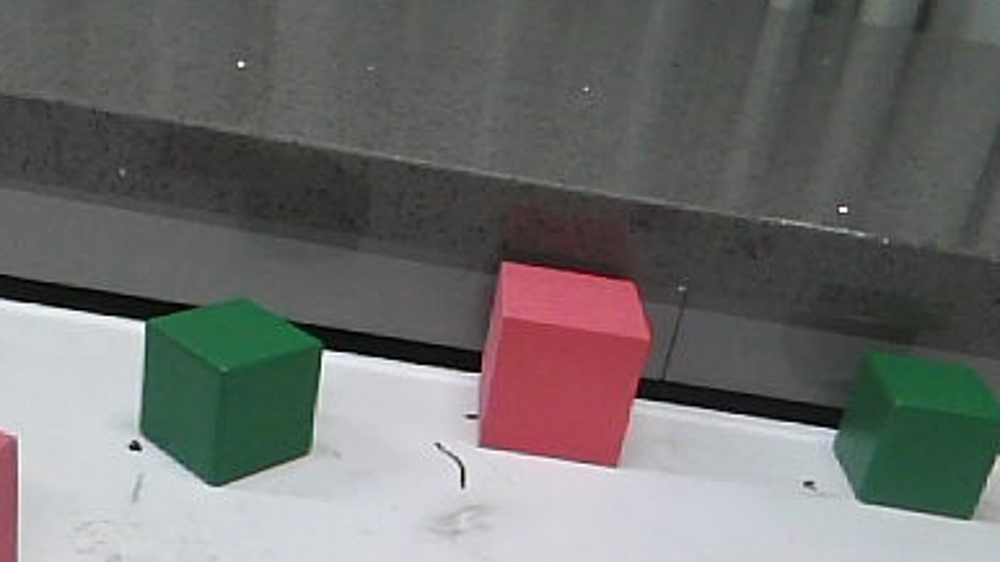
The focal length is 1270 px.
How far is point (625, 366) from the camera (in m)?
0.502
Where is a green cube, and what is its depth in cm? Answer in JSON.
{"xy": [229, 382], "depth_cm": 44.7}
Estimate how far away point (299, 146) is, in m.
0.541
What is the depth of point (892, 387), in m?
0.522
